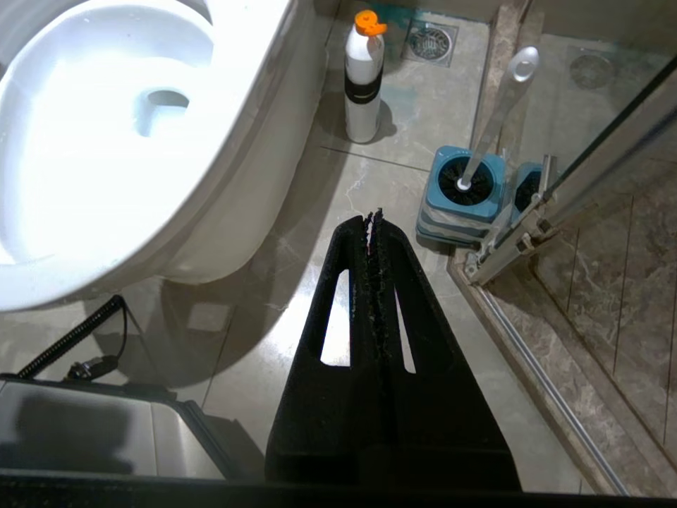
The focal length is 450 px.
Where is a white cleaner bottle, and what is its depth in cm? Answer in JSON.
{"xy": [365, 46], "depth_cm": 63.4}
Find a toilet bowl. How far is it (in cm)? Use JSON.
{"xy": [96, 128], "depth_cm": 61.8}
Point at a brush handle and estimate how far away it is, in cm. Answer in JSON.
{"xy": [519, 69], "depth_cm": 39.0}
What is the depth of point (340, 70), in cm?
90.5
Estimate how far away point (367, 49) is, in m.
0.637
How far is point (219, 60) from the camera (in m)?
0.451
